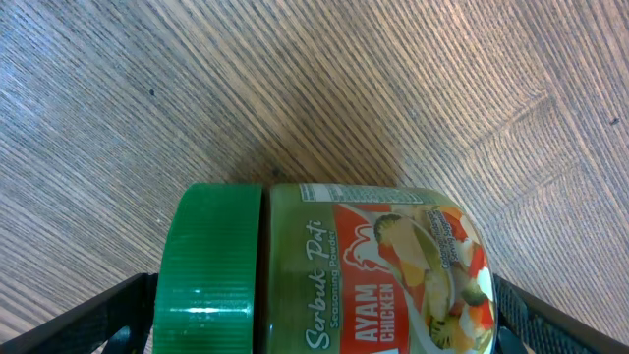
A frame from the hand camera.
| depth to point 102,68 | 0.107 m. |
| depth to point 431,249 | 0.082 m. |
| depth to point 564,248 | 0.157 m. |
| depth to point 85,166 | 0.118 m. |
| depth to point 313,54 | 0.112 m. |
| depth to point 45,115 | 0.110 m. |
